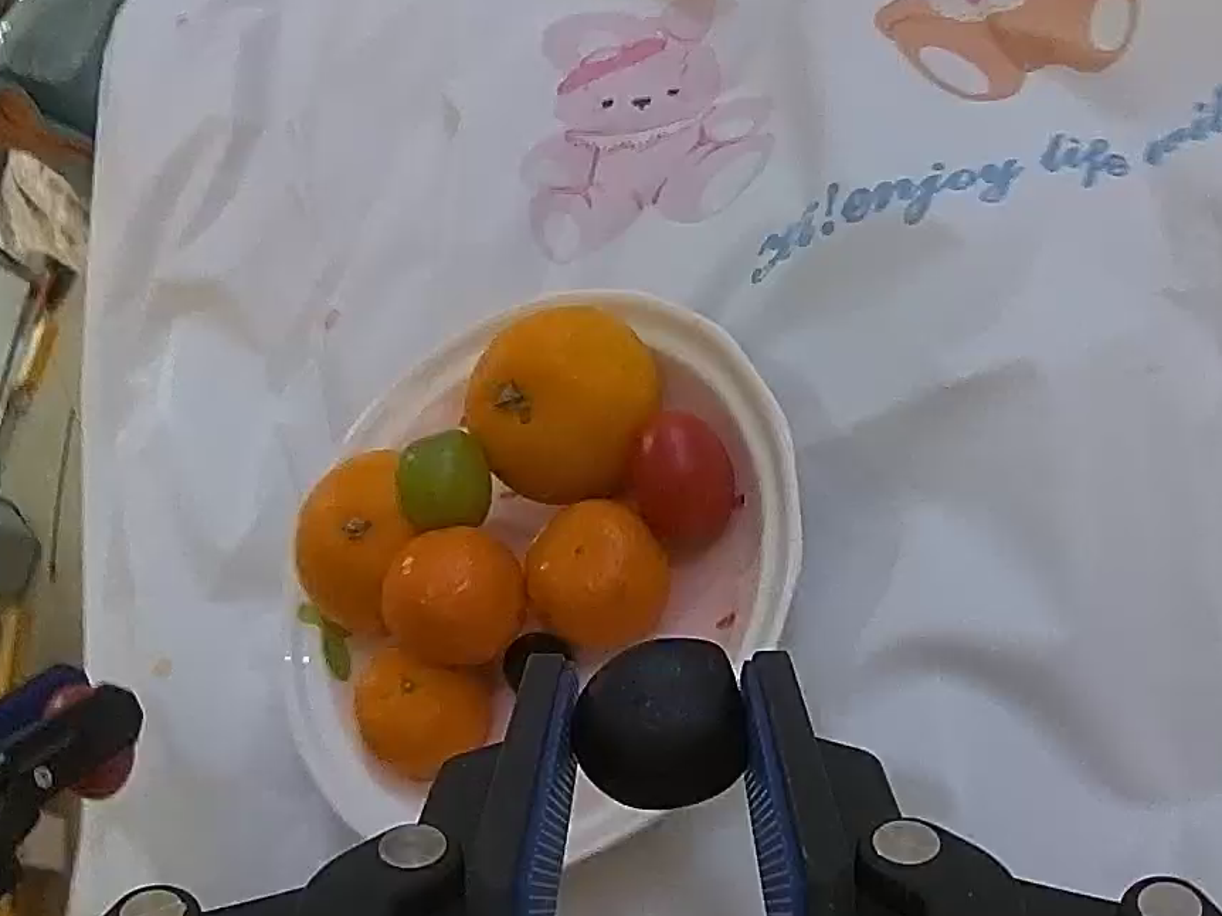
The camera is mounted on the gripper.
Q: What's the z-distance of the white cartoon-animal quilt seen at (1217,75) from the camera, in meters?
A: 0.221
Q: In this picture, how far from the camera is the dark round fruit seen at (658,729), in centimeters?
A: 11.3
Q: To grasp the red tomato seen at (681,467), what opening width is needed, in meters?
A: 0.030
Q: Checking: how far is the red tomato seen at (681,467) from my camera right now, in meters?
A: 0.250
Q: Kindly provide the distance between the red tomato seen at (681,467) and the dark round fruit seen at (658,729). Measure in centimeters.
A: 14.1
